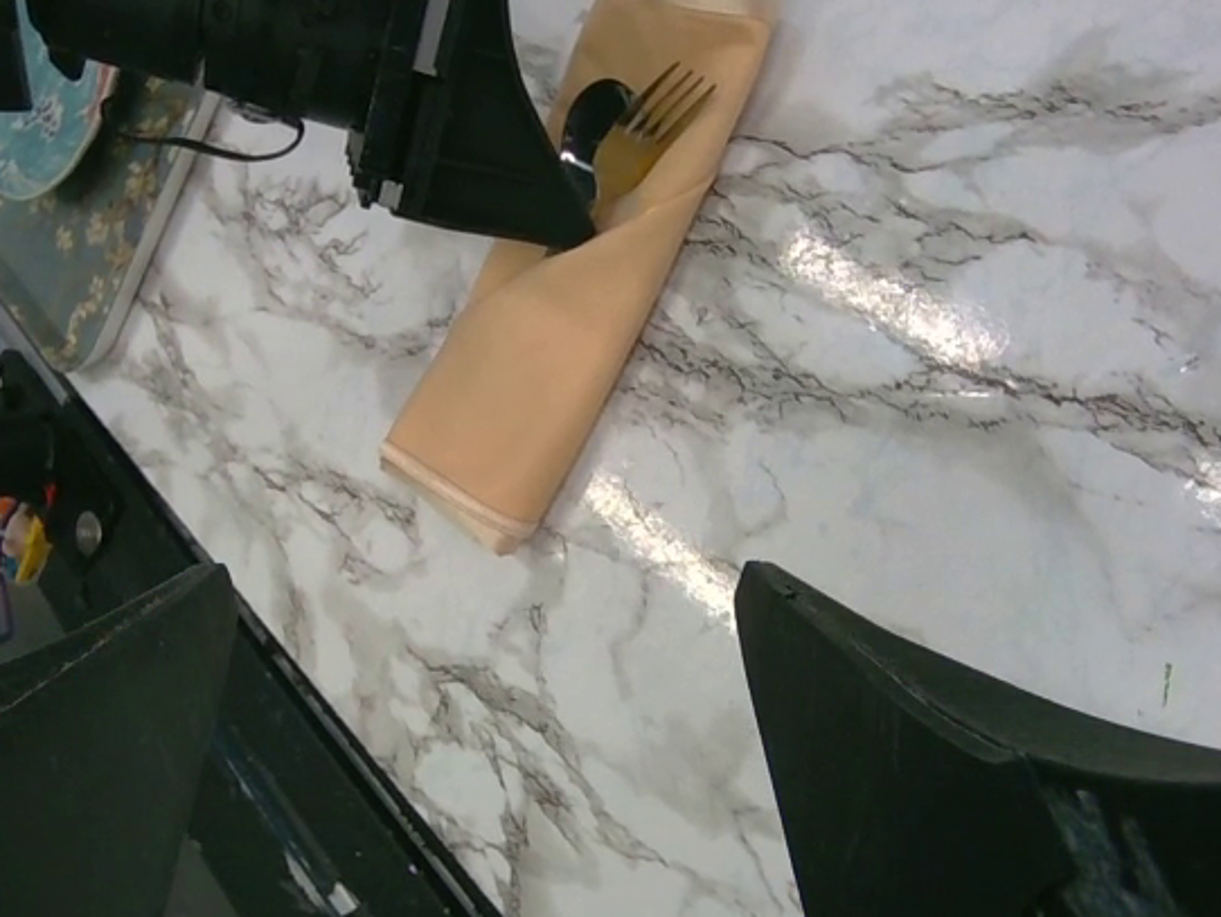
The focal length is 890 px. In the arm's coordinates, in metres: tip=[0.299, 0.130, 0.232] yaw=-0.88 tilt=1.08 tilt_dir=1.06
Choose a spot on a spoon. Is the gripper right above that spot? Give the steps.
Spoon: at (598, 104)
Spot straight below the gripper: (829, 564)
Gap right in the picture ≈ -0.077 m
Gap up in the picture ≈ 0.189 m
Picture right, in the arm's axes = (cos(yaw), sin(yaw)) = (cos(-0.88), sin(-0.88)) = (0.637, -0.771)
Picture up, in the arm's axes = (-sin(yaw), cos(yaw)) = (0.771, 0.637)
Move = gap right * picture right + gap up * picture up = -0.077 * (0.637, -0.771) + 0.189 * (0.771, 0.637) = (0.097, 0.180) m
Goal = tip + move = (0.299, 0.130) + (0.097, 0.180) = (0.396, 0.310) m
Length of the move = sqrt(0.097^2 + 0.180^2) = 0.204 m
Lined up (within 0.02 m)? 0.204 >= 0.02, so no
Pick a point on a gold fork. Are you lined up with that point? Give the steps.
Gold fork: at (663, 109)
Spot straight below the gripper: (829, 564)
Gap right in the picture ≈ -0.051 m
Gap up in the picture ≈ 0.182 m
Picture right, in the arm's axes = (cos(yaw), sin(yaw)) = (cos(-0.88), sin(-0.88)) = (0.637, -0.771)
Picture up, in the arm's axes = (-sin(yaw), cos(yaw)) = (0.771, 0.637)
Move = gap right * picture right + gap up * picture up = -0.051 * (0.637, -0.771) + 0.182 * (0.771, 0.637) = (0.108, 0.155) m
Goal = tip + move = (0.299, 0.130) + (0.108, 0.155) = (0.407, 0.285) m
Length of the move = sqrt(0.108^2 + 0.155^2) = 0.189 m
Lined up (within 0.02 m)? 0.189 >= 0.02, so no
